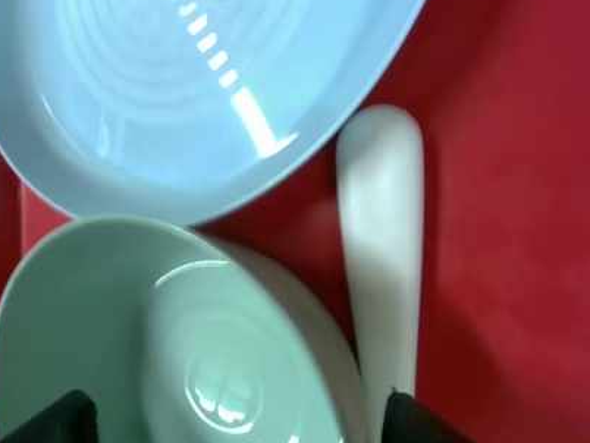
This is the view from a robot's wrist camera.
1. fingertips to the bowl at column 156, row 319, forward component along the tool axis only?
The along-axis distance from the fingertips to the bowl at column 156, row 319 works out to 6.7 cm.
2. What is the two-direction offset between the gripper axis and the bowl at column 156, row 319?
To center the bowl at column 156, row 319 on the tool axis, the gripper moves 2.8 cm left and 2.3 cm down.
